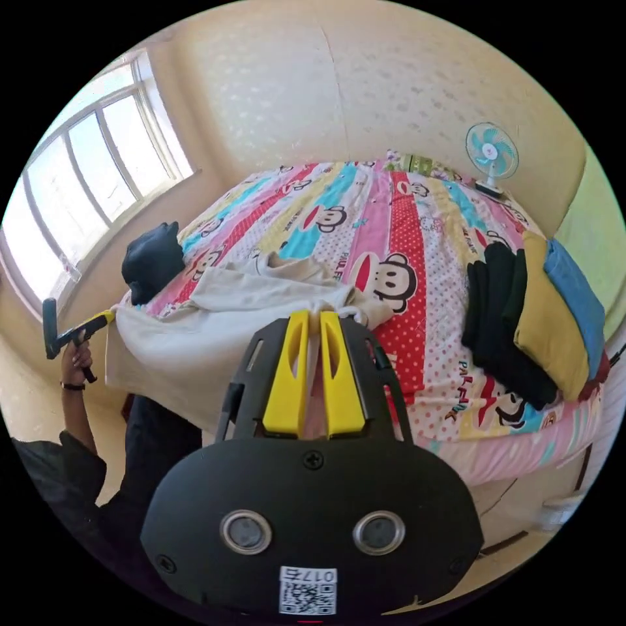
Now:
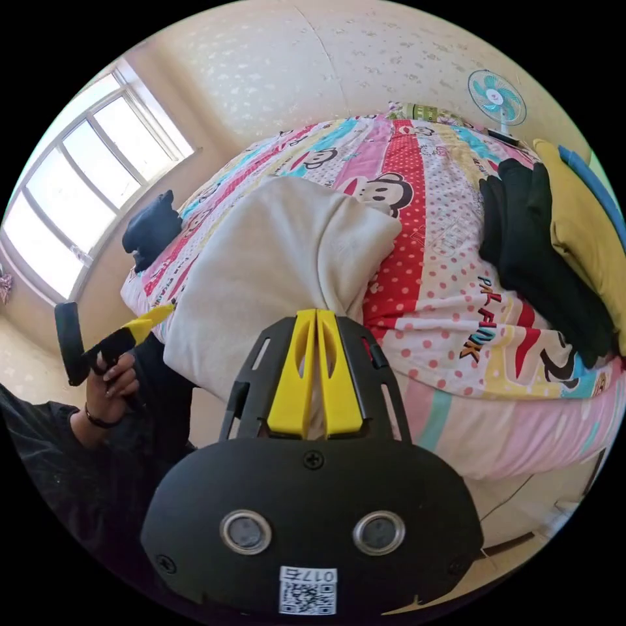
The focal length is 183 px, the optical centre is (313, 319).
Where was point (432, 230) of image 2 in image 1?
[430, 322]
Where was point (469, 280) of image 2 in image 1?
[453, 366]
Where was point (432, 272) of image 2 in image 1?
[430, 363]
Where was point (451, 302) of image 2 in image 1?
[441, 384]
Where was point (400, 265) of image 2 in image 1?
[409, 356]
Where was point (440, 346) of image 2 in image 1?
[435, 415]
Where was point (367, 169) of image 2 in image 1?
[376, 244]
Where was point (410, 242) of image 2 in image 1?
[415, 335]
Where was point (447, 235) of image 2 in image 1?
[440, 327]
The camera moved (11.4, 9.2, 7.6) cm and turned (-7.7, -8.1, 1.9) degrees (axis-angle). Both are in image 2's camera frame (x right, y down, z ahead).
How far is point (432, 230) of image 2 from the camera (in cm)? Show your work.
Same point in image 1: (430, 322)
Lens distortion: too large to triangulate
Depth by eye: about 23.2 cm
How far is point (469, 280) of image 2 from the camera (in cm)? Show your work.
Same point in image 1: (453, 366)
Lens distortion: too large to triangulate
Depth by eye: about 17.9 cm
